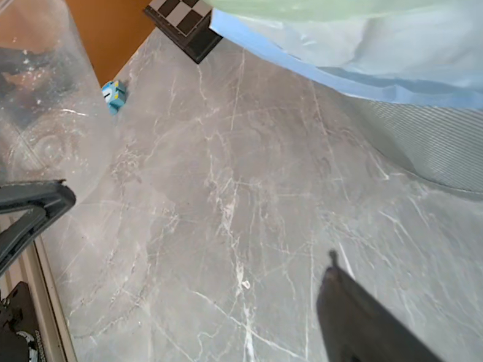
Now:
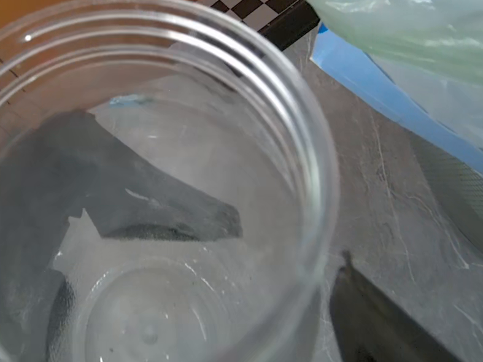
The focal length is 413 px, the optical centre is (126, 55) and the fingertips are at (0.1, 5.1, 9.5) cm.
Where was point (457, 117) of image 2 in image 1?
[298, 47]
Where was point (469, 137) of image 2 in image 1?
[309, 60]
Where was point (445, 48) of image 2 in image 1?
out of view
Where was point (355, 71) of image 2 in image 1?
[238, 32]
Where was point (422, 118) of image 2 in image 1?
[281, 54]
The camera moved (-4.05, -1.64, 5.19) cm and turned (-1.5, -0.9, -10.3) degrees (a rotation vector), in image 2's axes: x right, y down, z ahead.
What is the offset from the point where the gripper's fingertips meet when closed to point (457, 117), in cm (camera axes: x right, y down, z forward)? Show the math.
Match in image 1: (298, 47)
Lens distortion: small
With the camera's turn undone = (298, 47) rotated by (1.5, 0.9, 10.3) degrees = (305, 68)
Shift in x = 305 - 457 = -152 px
Pixels from centre = 305 - 126 = 179 px
Depth = (focal length * move right - pixels from centre * move ahead) / shift = (413 * (-4.05) - 179 * 5.19) / (-152) = (-1672.65 - 929.01) / (-152) = -2601.66 / (-152) = 17.1 cm
Right of the camera ≈ 13.8 cm
Down from the camera ≈ 2.4 cm
Offset = (right, down, depth) - fingertips = (13.8, 2.4, 17.1) - (0.1, 5.1, 9.5) = (13.7, -2.7, 7.6) cm
Is that point where the fingertips would close? no
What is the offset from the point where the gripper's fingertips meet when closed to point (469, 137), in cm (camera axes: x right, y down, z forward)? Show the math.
Match in image 1: (309, 60)
Lens distortion: small
With the camera's turn undone = (309, 60) rotated by (1.5, 0.9, 10.3) degrees = (314, 83)
Shift in x = 314 - 469 = -155 px
Pixels from centre = 314 - 126 = 188 px
Depth = (focal length * move right - pixels from centre * move ahead) / shift = (413 * (-4.05) - 188 * 5.19) / (-155) = (-1672.65 - 975.72) / (-155) = -2648.37 / (-155) = 17.1 cm
Right of the camera ≈ 14.3 cm
Down from the camera ≈ 3.2 cm
Offset = (right, down, depth) - fingertips = (14.3, 3.2, 17.1) - (0.1, 5.1, 9.5) = (14.2, -1.9, 7.6) cm
Is that point where the fingertips would close? no
